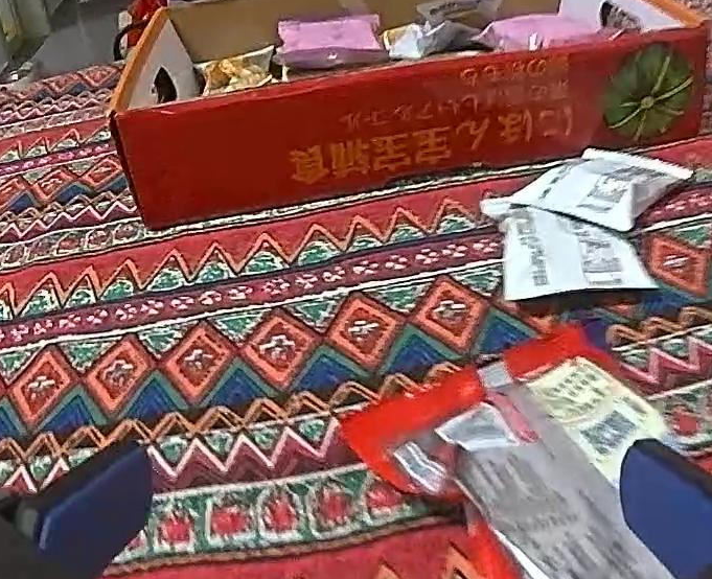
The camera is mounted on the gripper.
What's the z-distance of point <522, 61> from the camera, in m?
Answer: 0.377 meters.
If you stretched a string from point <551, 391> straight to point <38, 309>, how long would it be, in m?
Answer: 0.253 meters.
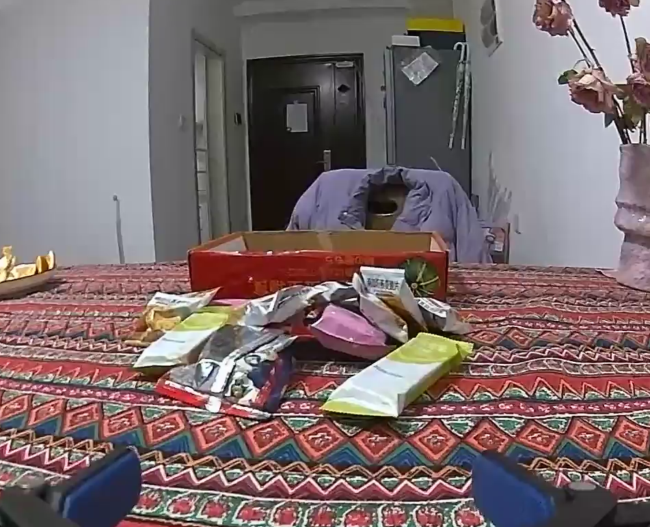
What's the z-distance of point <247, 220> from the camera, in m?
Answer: 5.121 meters.
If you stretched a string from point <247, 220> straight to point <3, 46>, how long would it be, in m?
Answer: 2.940 meters.
